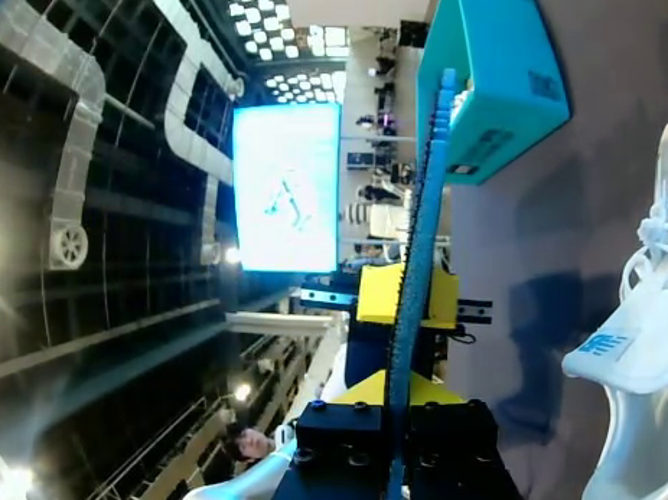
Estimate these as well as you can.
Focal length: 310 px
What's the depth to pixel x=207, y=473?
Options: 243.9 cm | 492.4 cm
492.4 cm
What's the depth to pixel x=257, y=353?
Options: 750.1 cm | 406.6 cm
750.1 cm
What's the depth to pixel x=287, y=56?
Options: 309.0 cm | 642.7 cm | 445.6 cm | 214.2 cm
642.7 cm
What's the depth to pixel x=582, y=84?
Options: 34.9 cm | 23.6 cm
23.6 cm
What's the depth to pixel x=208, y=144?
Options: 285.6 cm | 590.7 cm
590.7 cm
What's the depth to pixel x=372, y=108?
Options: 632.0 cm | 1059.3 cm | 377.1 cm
632.0 cm
